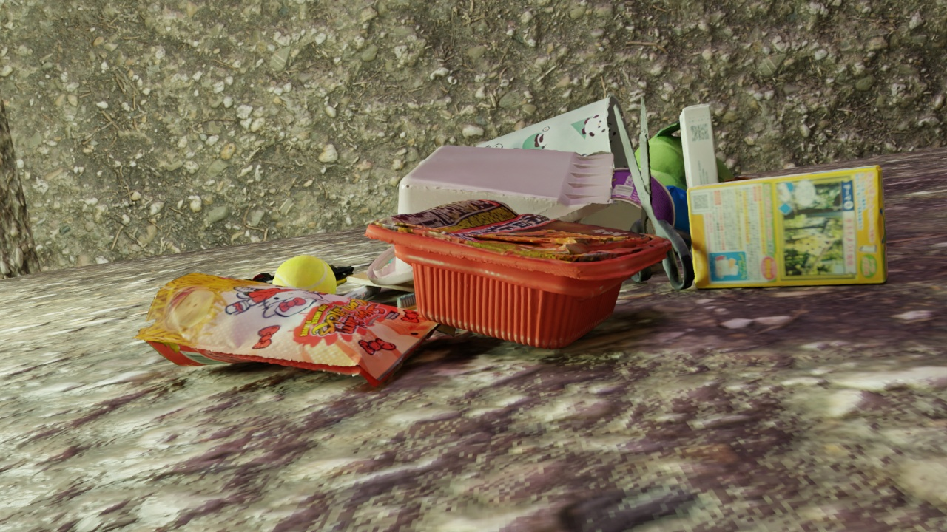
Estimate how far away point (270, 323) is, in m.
0.461
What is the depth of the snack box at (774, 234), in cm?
54.1
